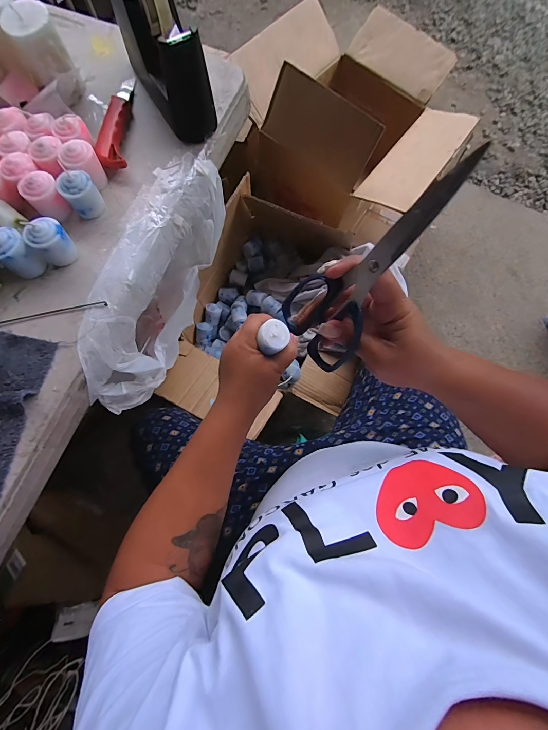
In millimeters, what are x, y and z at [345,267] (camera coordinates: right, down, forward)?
(52, -71, 226)

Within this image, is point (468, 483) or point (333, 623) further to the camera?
point (468, 483)

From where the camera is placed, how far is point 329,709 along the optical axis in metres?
0.14

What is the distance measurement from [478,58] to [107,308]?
2.20 metres

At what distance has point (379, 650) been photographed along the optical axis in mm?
159

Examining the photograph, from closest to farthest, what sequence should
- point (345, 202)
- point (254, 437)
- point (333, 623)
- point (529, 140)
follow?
point (333, 623) → point (254, 437) → point (345, 202) → point (529, 140)

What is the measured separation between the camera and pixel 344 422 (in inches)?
21.39

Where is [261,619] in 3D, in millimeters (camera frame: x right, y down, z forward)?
(-7, 139, 171)

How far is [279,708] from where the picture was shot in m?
0.14

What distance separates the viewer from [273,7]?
1.59 m

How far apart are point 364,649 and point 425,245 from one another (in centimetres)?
136.7

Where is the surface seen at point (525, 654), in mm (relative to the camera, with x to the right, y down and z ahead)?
(116, 134, 144)

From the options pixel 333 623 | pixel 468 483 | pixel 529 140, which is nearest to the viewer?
pixel 333 623

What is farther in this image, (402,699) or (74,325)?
(74,325)

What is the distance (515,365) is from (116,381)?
4.181 feet

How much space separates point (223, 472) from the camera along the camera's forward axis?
1.061ft

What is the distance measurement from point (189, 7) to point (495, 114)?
161.7 cm

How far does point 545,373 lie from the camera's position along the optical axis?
112.2 centimetres

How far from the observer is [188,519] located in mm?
297

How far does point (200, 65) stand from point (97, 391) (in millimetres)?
387

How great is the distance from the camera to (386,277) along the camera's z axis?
0.23 m

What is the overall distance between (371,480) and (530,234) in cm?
157.8

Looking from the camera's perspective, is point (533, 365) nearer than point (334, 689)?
No
